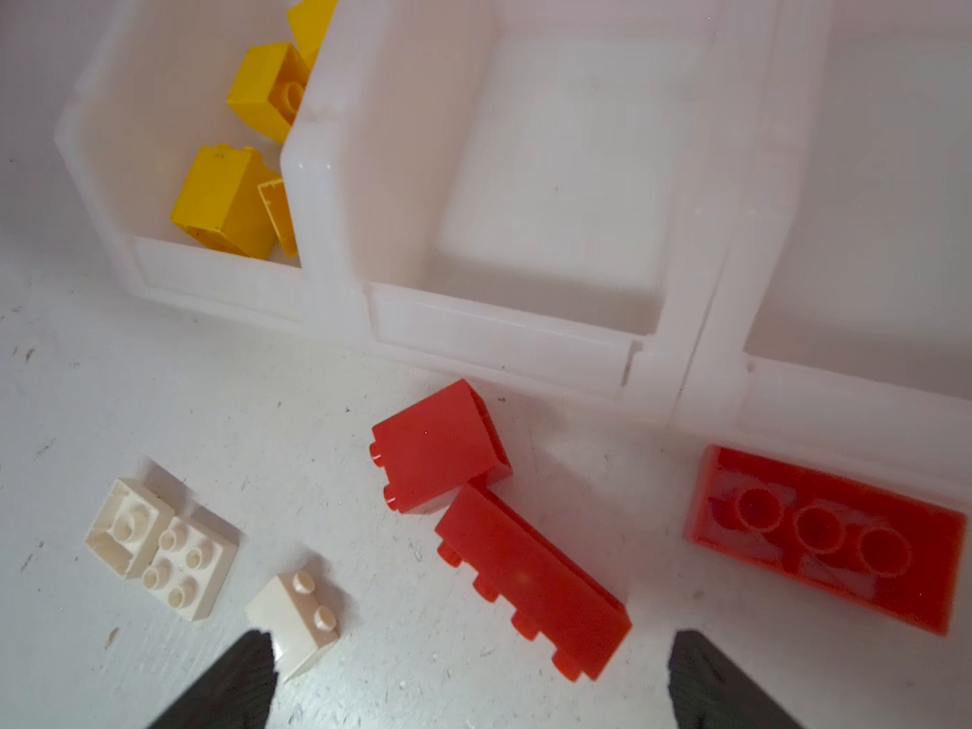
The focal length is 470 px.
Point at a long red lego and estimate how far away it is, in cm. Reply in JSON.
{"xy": [857, 540], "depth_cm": 13.4}
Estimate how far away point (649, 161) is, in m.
0.197
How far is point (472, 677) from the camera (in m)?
0.173
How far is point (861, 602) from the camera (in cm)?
13.0
